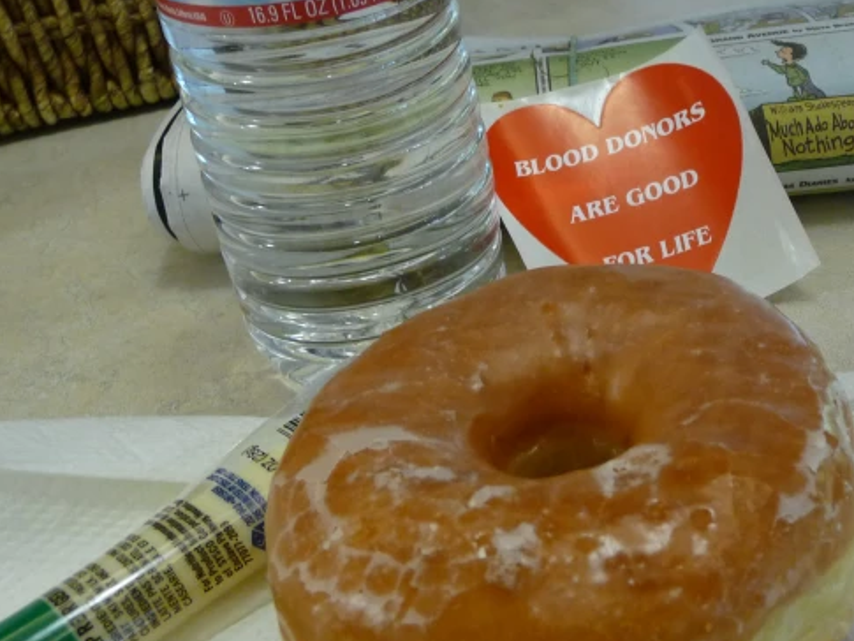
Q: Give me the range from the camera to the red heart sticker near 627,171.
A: About 34.5 centimetres.
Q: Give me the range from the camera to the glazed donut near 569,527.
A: About 23.0 centimetres.
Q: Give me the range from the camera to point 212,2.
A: About 27.8 centimetres.
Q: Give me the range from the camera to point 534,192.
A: About 34.6 centimetres.
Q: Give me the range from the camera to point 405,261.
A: About 34.3 centimetres.
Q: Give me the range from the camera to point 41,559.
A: About 27.8 centimetres.
